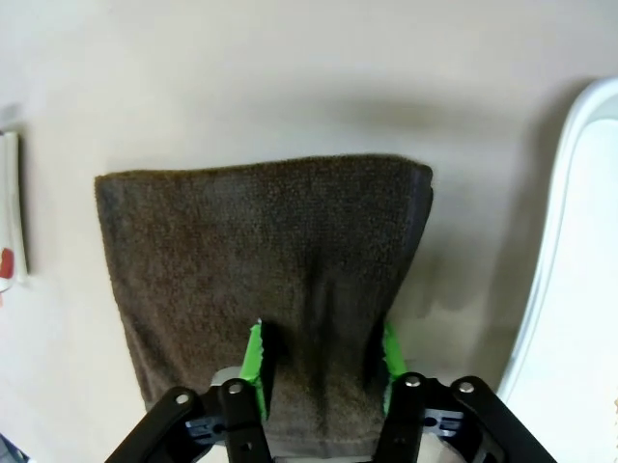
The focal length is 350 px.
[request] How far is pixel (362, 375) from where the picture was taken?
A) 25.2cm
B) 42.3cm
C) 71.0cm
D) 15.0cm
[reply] D
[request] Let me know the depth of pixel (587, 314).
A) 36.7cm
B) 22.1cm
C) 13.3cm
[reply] C
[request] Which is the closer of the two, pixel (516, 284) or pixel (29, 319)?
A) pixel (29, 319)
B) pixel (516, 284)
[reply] B
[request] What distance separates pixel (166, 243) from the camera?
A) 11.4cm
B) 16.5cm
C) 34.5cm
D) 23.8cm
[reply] B
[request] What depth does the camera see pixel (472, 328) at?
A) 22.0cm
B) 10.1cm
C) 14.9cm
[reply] C
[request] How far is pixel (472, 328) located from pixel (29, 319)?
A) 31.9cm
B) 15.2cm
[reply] A
